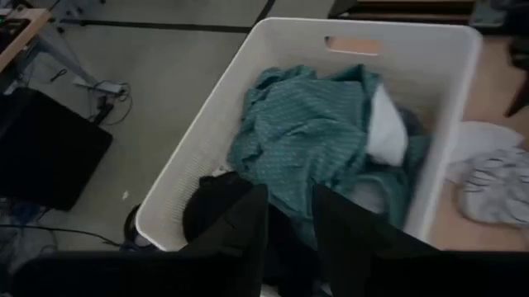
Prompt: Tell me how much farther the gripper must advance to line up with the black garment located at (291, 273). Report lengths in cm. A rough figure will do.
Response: Approximately 15 cm.

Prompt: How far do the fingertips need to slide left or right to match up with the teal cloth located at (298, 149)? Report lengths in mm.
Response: Looks like 31 mm to the right.

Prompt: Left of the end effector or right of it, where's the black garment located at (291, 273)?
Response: From what I can see, right.

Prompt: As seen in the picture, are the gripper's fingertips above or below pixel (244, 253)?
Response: In the picture, the gripper's fingertips are above pixel (244, 253).

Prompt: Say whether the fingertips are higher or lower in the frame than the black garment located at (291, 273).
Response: In the frame, the fingertips appear higher than the black garment located at (291, 273).

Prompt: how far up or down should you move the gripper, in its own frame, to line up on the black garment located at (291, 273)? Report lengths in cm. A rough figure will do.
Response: Shift 19 cm down.

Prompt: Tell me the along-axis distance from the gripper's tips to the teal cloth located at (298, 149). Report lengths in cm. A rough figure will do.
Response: Close to 24 cm.

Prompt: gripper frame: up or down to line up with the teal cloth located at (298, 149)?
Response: Shift down.

